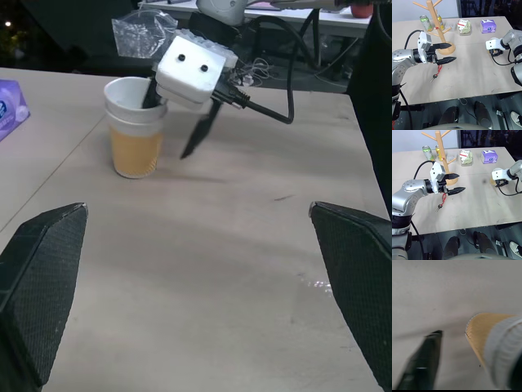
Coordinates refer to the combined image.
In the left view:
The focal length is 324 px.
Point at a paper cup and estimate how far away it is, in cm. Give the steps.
Pixel: (135, 127)
Edges: (111, 144), (160, 147)
Size in the image = √((160 - 111)² + (147 - 144)²) = 49 px
Actual size ≈ 5.4 cm
Distance from the camera = focal length · actual size / size in the image = 324 · 5.4 / 49 = 35.7 cm
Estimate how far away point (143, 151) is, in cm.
35.6
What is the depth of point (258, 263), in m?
0.288
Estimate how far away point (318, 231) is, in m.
0.101
